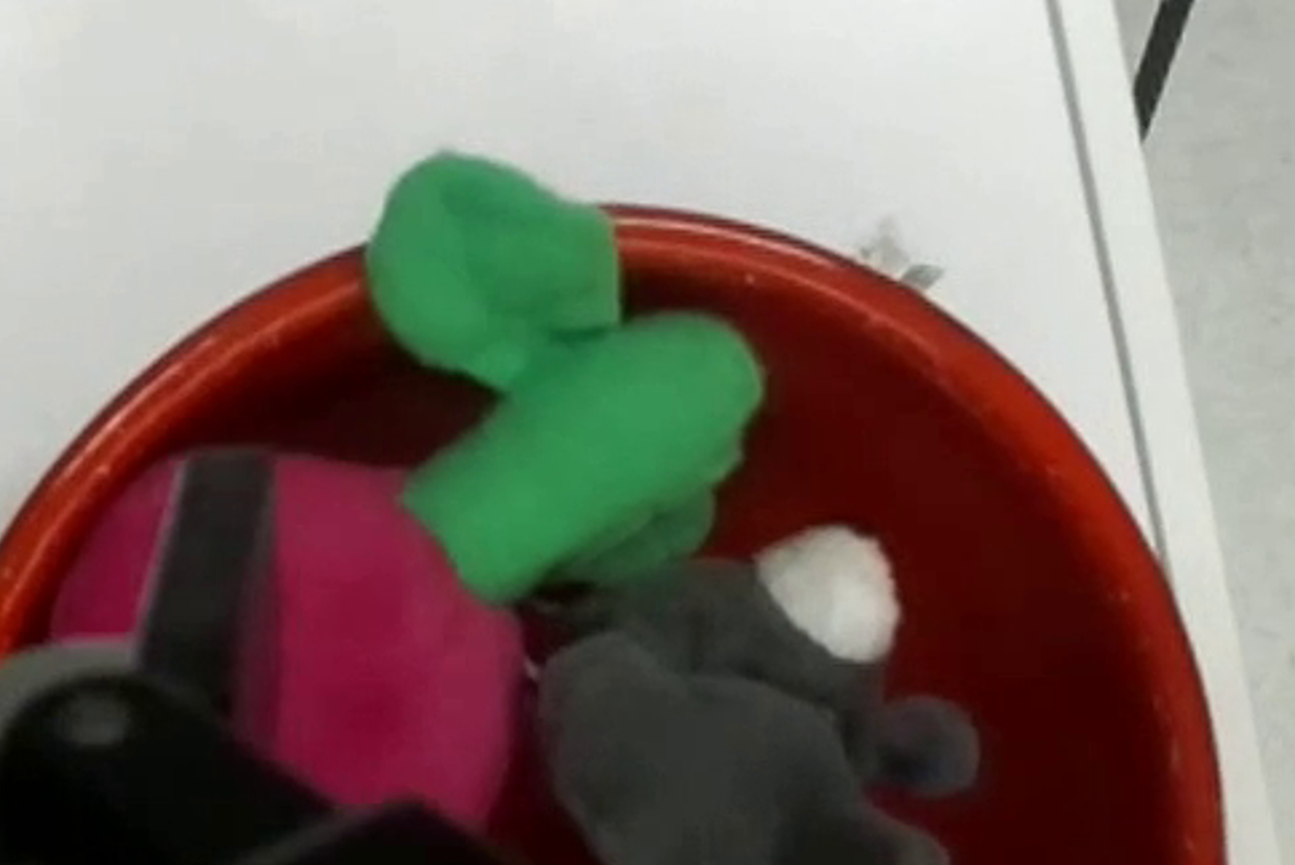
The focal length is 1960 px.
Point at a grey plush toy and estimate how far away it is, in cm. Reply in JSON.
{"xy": [723, 735], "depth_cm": 23.6}
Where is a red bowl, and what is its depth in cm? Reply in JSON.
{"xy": [913, 448], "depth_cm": 24.8}
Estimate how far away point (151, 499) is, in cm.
22.5
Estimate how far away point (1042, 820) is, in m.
0.251
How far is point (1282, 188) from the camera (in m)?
1.203
